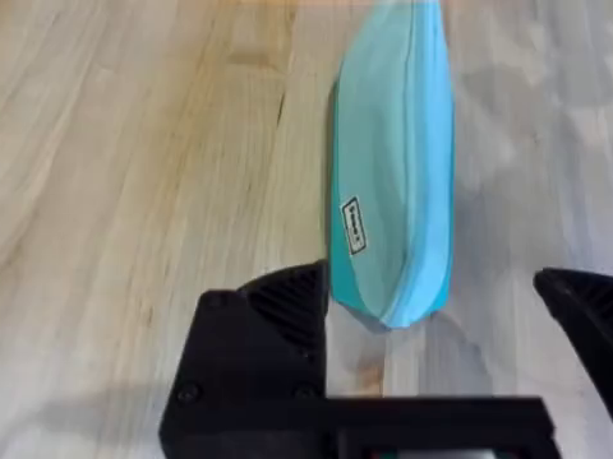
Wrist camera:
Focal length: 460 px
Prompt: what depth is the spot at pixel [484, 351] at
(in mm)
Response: 303 mm.

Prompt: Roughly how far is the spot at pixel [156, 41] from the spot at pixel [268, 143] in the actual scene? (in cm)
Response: 11.8 cm.

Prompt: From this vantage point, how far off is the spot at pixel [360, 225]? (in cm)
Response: 27.2 cm.

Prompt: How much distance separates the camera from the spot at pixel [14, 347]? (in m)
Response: 0.275 m.

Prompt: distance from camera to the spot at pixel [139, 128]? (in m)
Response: 0.332 m.

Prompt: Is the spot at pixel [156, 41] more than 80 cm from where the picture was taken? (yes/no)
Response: No.

